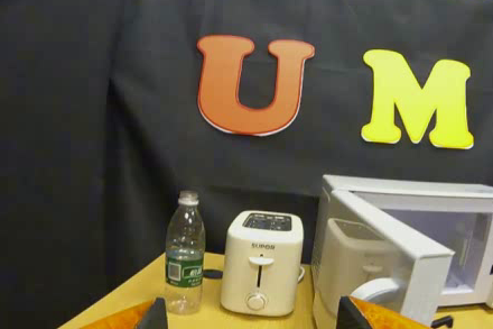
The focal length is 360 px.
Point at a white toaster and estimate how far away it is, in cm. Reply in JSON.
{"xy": [264, 234], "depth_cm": 50.5}
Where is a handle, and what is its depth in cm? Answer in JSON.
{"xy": [380, 288], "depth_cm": 22.3}
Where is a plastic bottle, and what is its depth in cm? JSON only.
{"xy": [185, 228], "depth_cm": 49.1}
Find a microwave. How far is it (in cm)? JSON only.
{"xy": [484, 220], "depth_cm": 51.1}
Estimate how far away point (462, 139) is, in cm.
87.9
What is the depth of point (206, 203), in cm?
88.1
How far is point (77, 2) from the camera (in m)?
0.727
